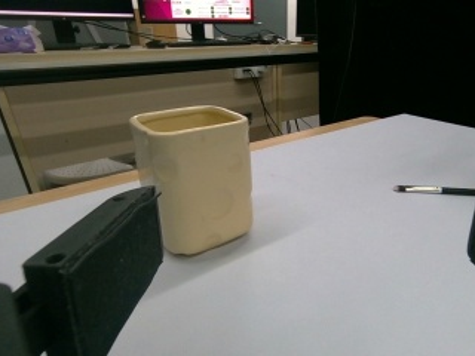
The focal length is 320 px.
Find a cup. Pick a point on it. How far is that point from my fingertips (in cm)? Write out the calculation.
Where the fingertips would meet: pixel (307, 199), depth ≈ 11.4 cm
Cup: pixel (192, 152), depth ≈ 23.6 cm
Ahead = object depth - fingertip depth = 23.6 - 11.4 = 12.2 cm
Right of the fingertips ≈ -7.4 cm
Down from the fingertips ≈ -2.7 cm
Distance = √(ahead² + right² + down²) = √(12.2² + (-7.4)² + (-2.7)²) = 14.5 cm
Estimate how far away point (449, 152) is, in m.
0.507
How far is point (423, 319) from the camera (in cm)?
21.0
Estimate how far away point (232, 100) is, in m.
1.644
